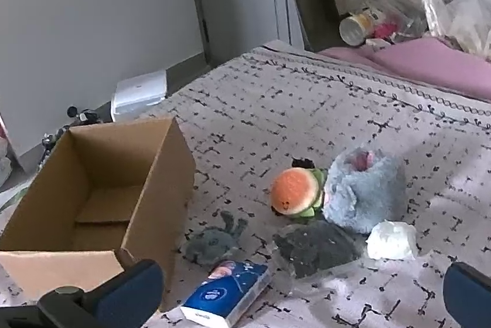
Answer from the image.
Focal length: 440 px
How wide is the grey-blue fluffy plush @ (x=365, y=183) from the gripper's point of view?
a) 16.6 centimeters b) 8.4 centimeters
b) 8.4 centimeters
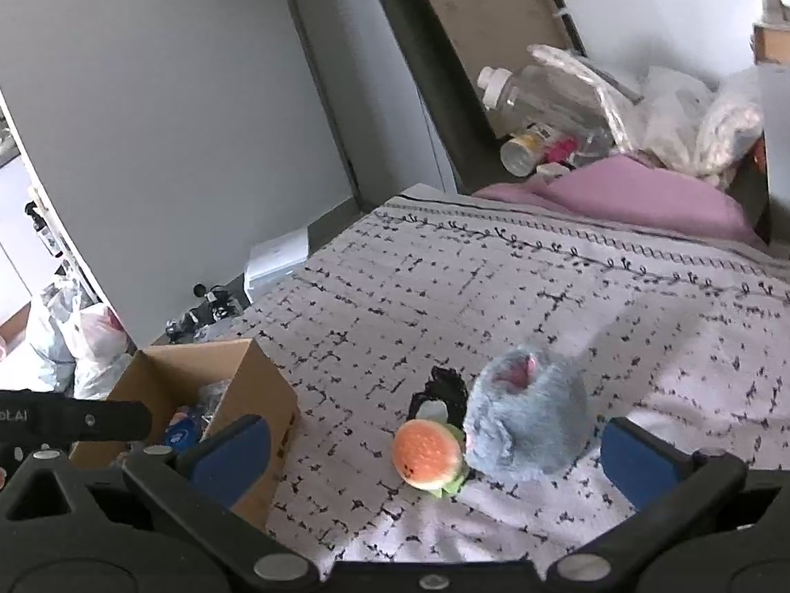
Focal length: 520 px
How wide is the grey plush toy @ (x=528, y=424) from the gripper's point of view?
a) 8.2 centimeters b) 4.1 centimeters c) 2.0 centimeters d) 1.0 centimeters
a) 8.2 centimeters
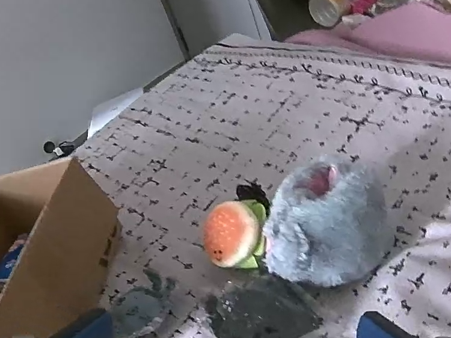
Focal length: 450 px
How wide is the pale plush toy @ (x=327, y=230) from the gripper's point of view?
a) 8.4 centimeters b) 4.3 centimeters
a) 8.4 centimeters
